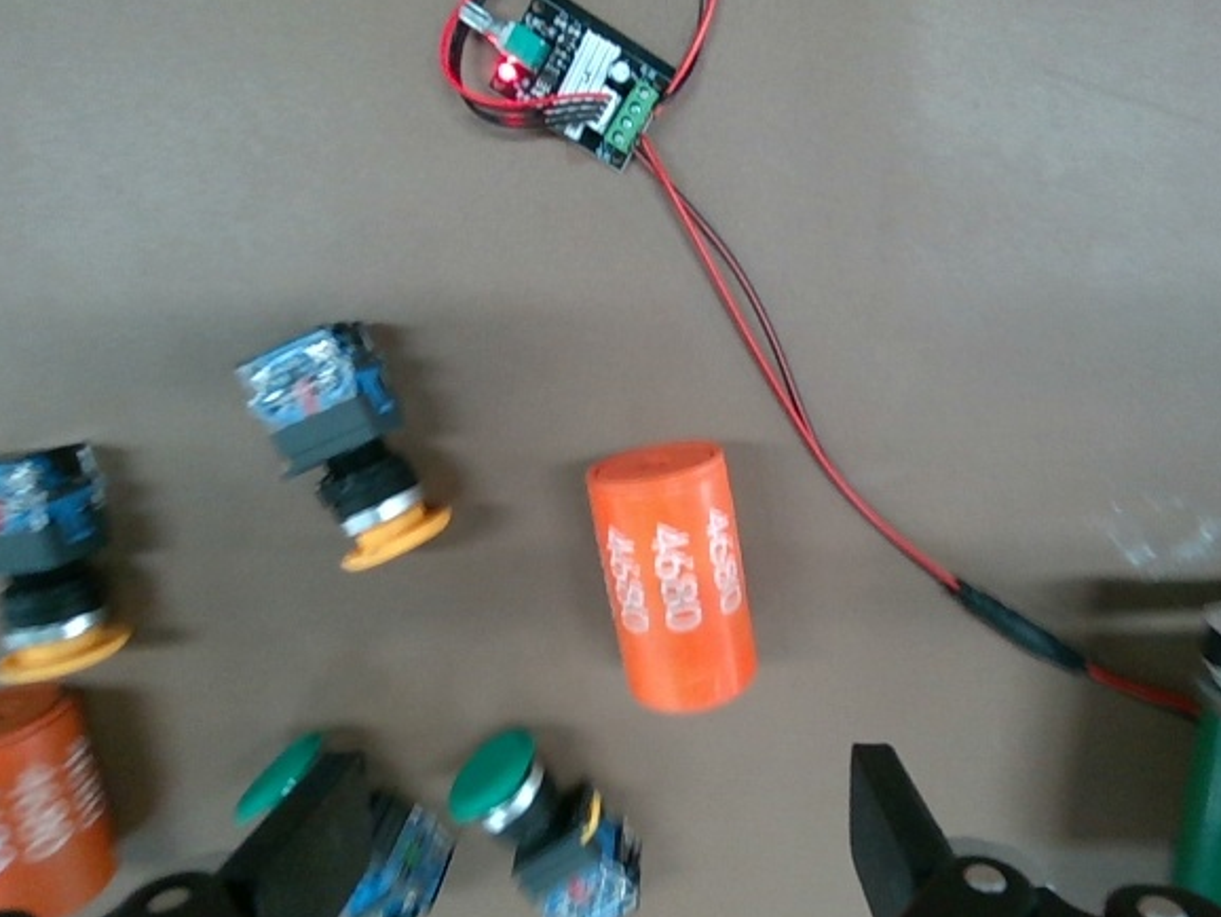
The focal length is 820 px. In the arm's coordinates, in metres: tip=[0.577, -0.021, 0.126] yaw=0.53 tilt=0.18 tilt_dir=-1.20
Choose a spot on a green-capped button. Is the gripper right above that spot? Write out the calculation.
Green-capped button: pixel (497, 770)
Spot straight below the gripper: (641, 574)
Gap right in the picture ≈ -0.057 m
Gap up in the picture ≈ -0.088 m
Picture right, in the arm's axes = (cos(yaw), sin(yaw)) = (cos(0.53), sin(0.53)) = (0.863, 0.506)
Picture up, in the arm's axes = (-sin(yaw), cos(yaw)) = (-0.506, 0.863)
Move = gap right * picture right + gap up * picture up = -0.057 * (0.863, 0.506) + (-0.088) * (-0.506, 0.863) = (-0.005, -0.105) m
Target = tip + move = (0.577, -0.021) + (-0.005, -0.105) = (0.572, -0.126) m
Distance to move = sqrt((-0.005)^2 + (-0.105)^2) = 0.105 m
Lined up (within 0.02 m)? 0.105 >= 0.02, so no
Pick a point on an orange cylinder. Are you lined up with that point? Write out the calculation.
Orange cylinder: pixel (662, 499)
Spot straight below the gripper: (641, 574)
Gap right in the picture ≈ 0.007 m
Gap up in the picture ≈ 0.024 m
Picture right, in the arm's axes = (cos(yaw), sin(yaw)) = (cos(0.53), sin(0.53)) = (0.863, 0.506)
Picture up, in the arm's axes = (-sin(yaw), cos(yaw)) = (-0.506, 0.863)
Move = gap right * picture right + gap up * picture up = 0.007 * (0.863, 0.506) + 0.024 * (-0.506, 0.863) = (-0.006, 0.024) m
Target = tip + move = (0.577, -0.021) + (-0.006, 0.024) = (0.571, 0.003) m
Distance to move = sqrt((-0.006)^2 + 0.024^2) = 0.025 m
Lined up (within 0.02 m)? 0.025 >= 0.02, so no
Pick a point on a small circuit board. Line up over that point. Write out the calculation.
Small circuit board: pixel (586, 55)
Spot straight below the gripper: (641, 574)
Gap right in the picture ≈ -0.014 m
Gap up in the picture ≈ 0.156 m
Picture right, in the arm's axes = (cos(yaw), sin(yaw)) = (cos(0.53), sin(0.53)) = (0.863, 0.506)
Picture up, in the arm's axes = (-sin(yaw), cos(yaw)) = (-0.506, 0.863)
Move = gap right * picture right + gap up * picture up = -0.014 * (0.863, 0.506) + 0.156 * (-0.506, 0.863) = (-0.091, 0.128) m
Target = tip + move = (0.577, -0.021) + (-0.091, 0.128) = (0.486, 0.107) m
Distance to move = sqrt((-0.091)^2 + 0.128^2) = 0.157 m
Lined up already (within 0.02 m)? 0.157 >= 0.02, so no
